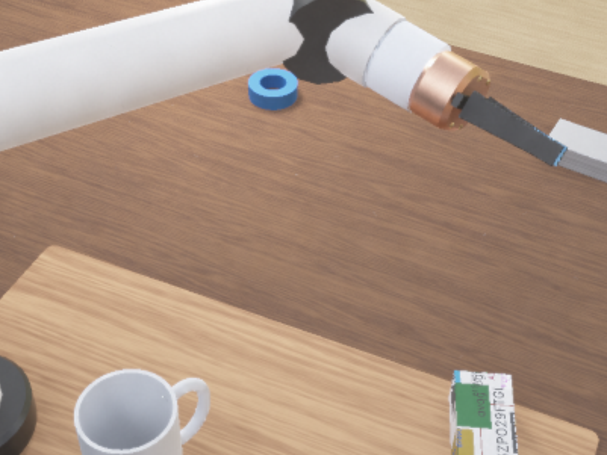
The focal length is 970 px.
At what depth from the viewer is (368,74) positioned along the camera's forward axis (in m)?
0.769

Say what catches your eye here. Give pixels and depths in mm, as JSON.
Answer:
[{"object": "block", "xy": [589, 150], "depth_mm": 1042}]

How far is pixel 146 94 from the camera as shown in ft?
2.286

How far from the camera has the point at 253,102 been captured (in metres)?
1.131

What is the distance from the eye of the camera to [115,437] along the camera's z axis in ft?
2.498

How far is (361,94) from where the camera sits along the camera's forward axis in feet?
3.782

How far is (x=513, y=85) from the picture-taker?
1174 mm

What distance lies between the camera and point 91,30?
682 millimetres

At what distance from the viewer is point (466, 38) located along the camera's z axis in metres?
2.851
